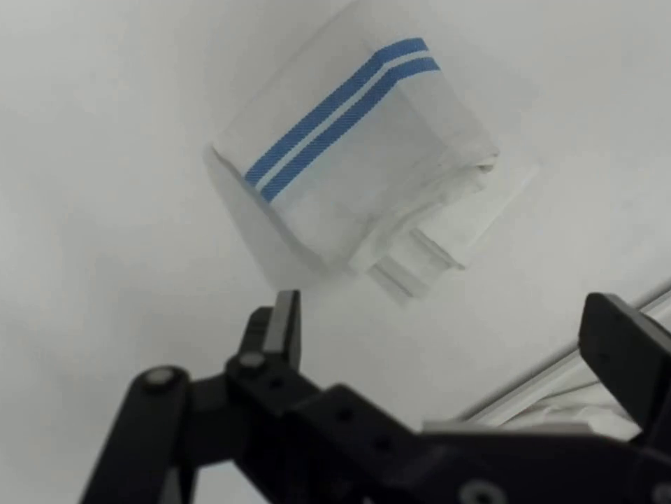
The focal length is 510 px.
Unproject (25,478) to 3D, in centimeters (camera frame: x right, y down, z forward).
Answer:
(-23.9, 17.5, 40.0)

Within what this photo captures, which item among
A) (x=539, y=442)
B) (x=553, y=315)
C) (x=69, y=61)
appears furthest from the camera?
(x=553, y=315)

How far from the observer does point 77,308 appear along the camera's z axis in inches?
14.39

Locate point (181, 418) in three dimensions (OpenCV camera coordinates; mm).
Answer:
(-29, 31, 96)

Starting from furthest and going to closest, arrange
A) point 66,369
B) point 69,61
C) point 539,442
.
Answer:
point 66,369, point 69,61, point 539,442

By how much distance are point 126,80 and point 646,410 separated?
325mm

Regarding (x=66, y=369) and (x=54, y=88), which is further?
(x=66, y=369)

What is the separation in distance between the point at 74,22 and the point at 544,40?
12.60 inches

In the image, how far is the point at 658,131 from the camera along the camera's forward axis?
0.425 m

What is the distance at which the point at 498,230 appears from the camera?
1.389 feet

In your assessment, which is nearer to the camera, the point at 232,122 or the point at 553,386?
the point at 232,122

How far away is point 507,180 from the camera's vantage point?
411mm

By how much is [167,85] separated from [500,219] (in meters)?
0.270

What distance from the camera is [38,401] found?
0.382 metres

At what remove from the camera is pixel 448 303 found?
43.6 centimetres

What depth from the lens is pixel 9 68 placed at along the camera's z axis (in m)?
0.312

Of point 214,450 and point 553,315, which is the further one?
point 553,315

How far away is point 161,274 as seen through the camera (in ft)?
1.217

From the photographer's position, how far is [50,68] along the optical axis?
0.316m

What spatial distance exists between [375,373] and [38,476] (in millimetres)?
276

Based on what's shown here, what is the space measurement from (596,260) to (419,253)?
17.0cm

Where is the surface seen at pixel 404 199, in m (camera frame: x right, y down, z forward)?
(0.044, -0.033, 0.325)

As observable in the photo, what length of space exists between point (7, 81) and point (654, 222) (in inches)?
20.00
